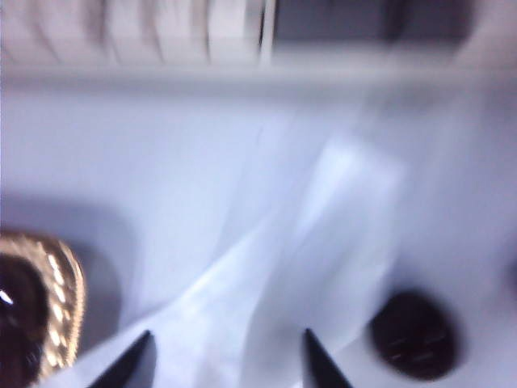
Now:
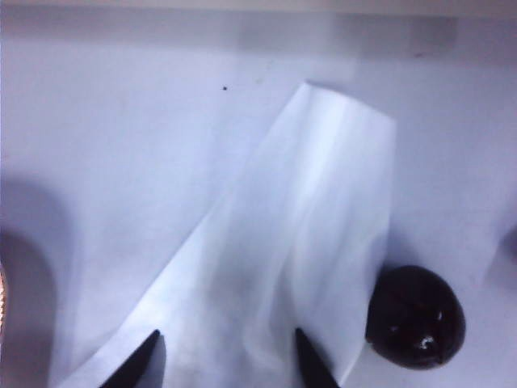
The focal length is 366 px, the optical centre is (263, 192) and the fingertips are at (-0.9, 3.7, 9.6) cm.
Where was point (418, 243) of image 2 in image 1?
[424, 270]
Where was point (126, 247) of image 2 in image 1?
[175, 260]
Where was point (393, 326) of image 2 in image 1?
[394, 341]
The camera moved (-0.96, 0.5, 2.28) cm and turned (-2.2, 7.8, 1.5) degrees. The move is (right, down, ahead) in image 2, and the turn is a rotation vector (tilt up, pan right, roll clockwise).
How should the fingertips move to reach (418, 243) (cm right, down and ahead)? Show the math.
Same point in image 1: (424, 270)
Lens distortion: small
Without the rotation = (424, 270) rotated by (2.2, -7.8, -1.5) degrees = (368, 249)
Disparity in x = 368 − 418 = -50 px
Pixels from centre = 368 − 263 = 105 px
Depth = (focal length × move right − pixels from centre × move ahead) ÷ disparity = (366 × (-0.96) − 105 × 2.28) ÷ (-50) = (-351.36 − 239.4) ÷ (-50) = -590.76 ÷ (-50) = 11.8 cm
Right of the camera = (x − centre x) × depth ÷ focal length = (418 − 263) × 11.8 ÷ 366 = 5.0 cm
Down from the camera = (y − centre y) × depth ÷ focal length = (243 − 192) × 11.8 ÷ 366 = 1.6 cm
Offset = (right, down, depth) − fingertips = (5.0, 1.6, 11.8) − (-0.9, 3.7, 9.6) = (5.9, -2.1, 2.2) cm
Would closing now pinch that exact spot? no
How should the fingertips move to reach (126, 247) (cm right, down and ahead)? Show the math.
Same point in image 1: (175, 260)
Lens distortion: small
Without the rotation = (175, 260) rotated by (2.2, -7.8, -1.5) degrees = (123, 251)
Disparity in y = 251 − 247 = 4 px, too small to triangulate
Depth by eye ≈ 12.8 cm
Right of the camera = (x − centre x) × depth ÷ focal length = (126 − 263) × 12.8 ÷ 366 = -4.8 cm
Down from the camera = (y − centre y) × depth ÷ focal length = (247 − 192) × 12.8 ÷ 366 = 1.9 cm
Offset = (right, down, depth) − fingertips = (-4.8, 1.9, 12.8) − (-0.9, 3.7, 9.6) = (-3.9, -1.8, 3.2) cm
Would closing now pinch that exact spot? no
